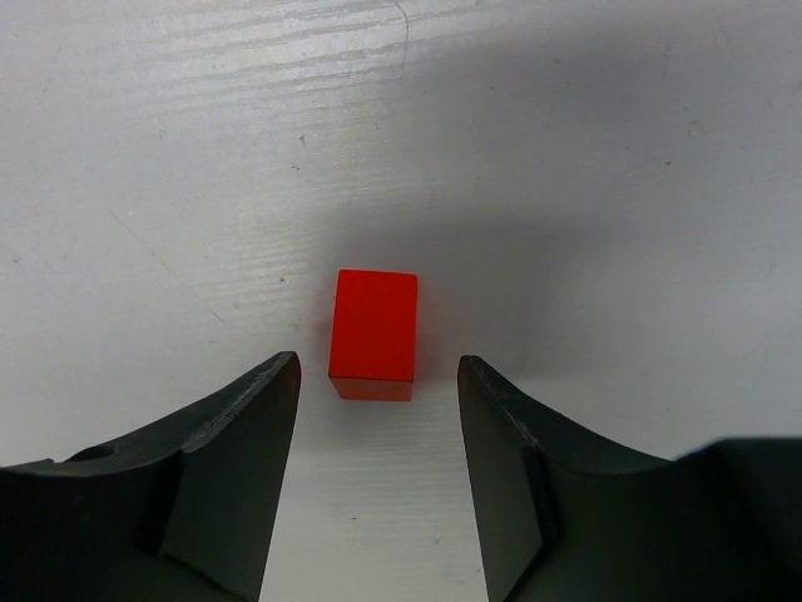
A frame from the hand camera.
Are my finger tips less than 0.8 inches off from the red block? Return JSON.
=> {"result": true}
